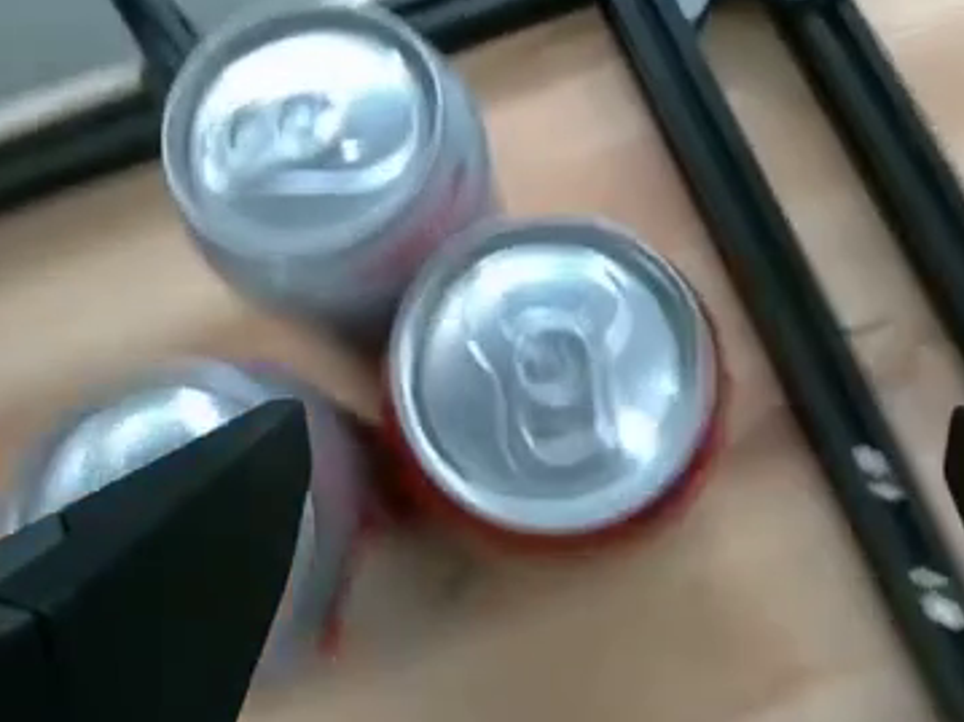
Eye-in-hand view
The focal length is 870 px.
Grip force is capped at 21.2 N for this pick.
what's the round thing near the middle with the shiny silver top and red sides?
It's a drinks can with a pull tab, seen from above.
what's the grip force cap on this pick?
21.2 N
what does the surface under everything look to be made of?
Light wood, by the look of it
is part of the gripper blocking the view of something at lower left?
Yes, a black finger covers part of the item there.
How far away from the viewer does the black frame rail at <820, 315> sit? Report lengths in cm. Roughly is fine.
26
